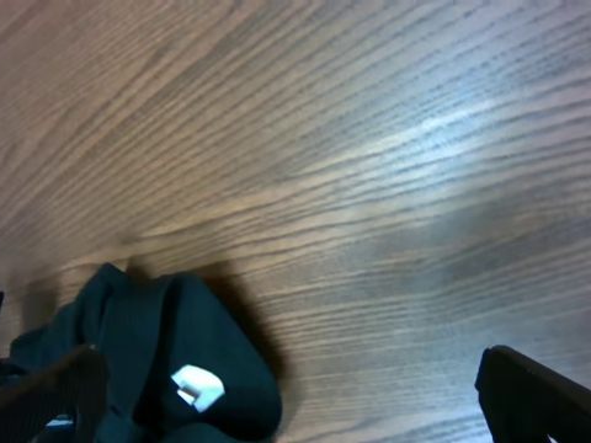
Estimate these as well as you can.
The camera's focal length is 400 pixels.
Operator: how far forward along the gripper's pointing direction is the black fabric at (160,326) relative to the finger tips
(in inches)
Robot: 5.8 inches along the approach axis.
Operator: Should the end effector go left or right so it's aligned with the black fabric at (160,326)?
Robot: Left!
